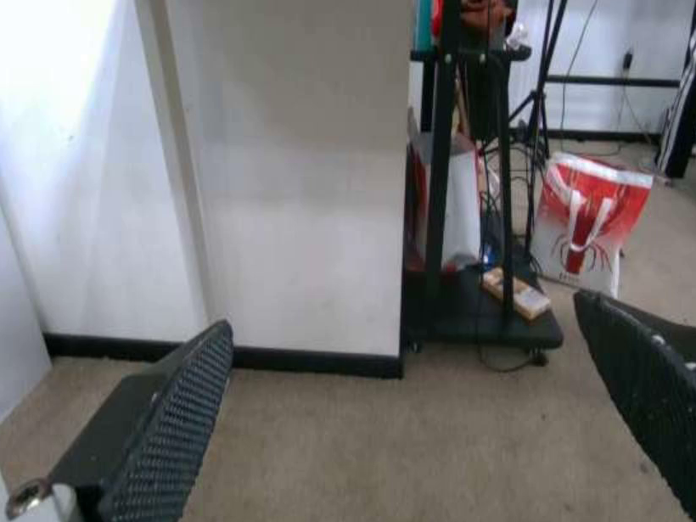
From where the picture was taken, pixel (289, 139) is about 33.4 inches away.
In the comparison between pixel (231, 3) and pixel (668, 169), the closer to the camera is pixel (231, 3).
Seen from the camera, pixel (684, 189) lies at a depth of 80.1 inches.
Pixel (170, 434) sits 3.5 inches from the camera.
